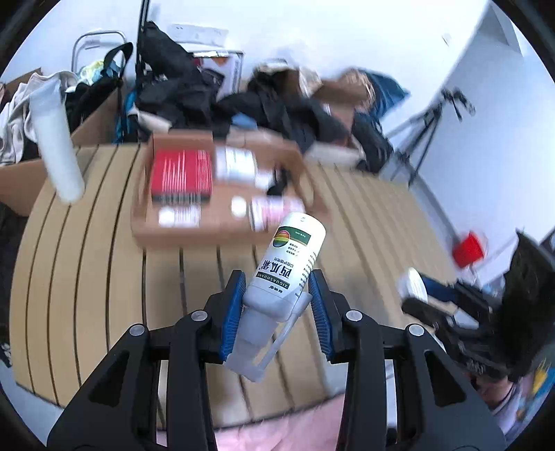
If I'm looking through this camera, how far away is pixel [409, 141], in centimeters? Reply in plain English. Seen from the camera, pixel [409, 141] lies at a depth of 123 cm.
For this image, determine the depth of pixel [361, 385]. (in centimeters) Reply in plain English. The camera sees pixel [361, 385] at a depth of 4 cm.
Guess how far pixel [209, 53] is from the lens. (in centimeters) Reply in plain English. Looking through the camera, pixel [209, 53] is about 59 cm away.
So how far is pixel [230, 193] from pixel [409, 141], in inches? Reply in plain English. Going straight from pixel [230, 193] to pixel [409, 141] covers 56 in.
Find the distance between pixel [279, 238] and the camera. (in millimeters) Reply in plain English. The depth of pixel [279, 238] is 120 mm.
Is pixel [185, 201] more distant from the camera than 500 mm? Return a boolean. False
